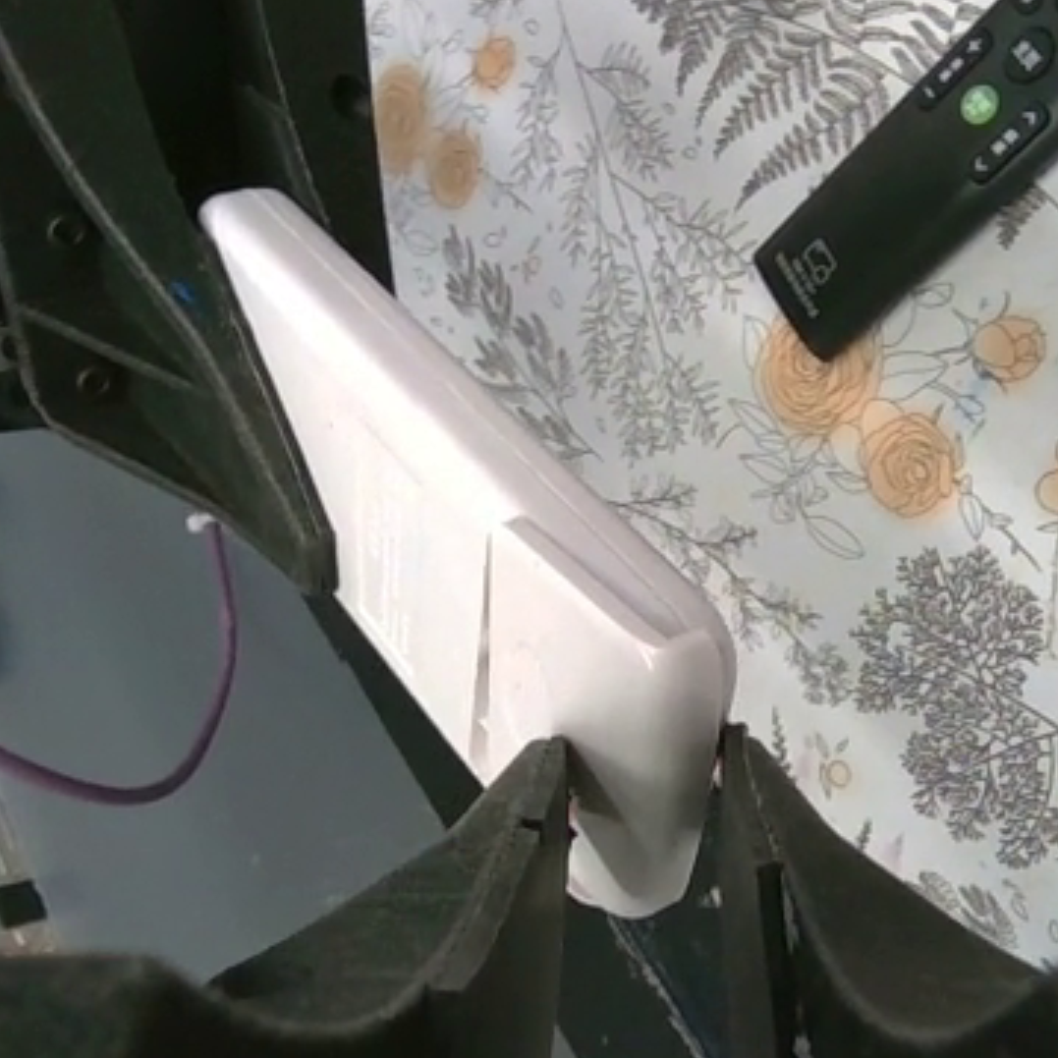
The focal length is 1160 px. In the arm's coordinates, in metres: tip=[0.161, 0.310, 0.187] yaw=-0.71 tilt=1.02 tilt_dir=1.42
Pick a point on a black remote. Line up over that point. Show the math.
Black remote: at (1053, 57)
Going straight down, the gripper lands at: (644, 763)
Gap right in the picture ≈ -0.012 m (measured parallel to the ground, though from here the point appears right of the landing spot)
Gap up in the picture ≈ 0.138 m
Picture right, in the arm's axes = (cos(yaw), sin(yaw)) = (cos(-0.71), sin(-0.71)) = (0.758, -0.652)
Picture up, in the arm's axes = (-sin(yaw), cos(yaw)) = (0.652, 0.758)
Move = gap right × picture right + gap up × picture up = -0.012 × (0.758, -0.652) + 0.138 × (0.652, 0.758) = (0.081, 0.112) m
Goal = tip + move = (0.161, 0.310) + (0.081, 0.112) = (0.242, 0.422) m
Length of the move = √(0.081² + 0.112²) = 0.138 m
Already lined up (within 0.02 m)? 0.138 ≥ 0.02, so no
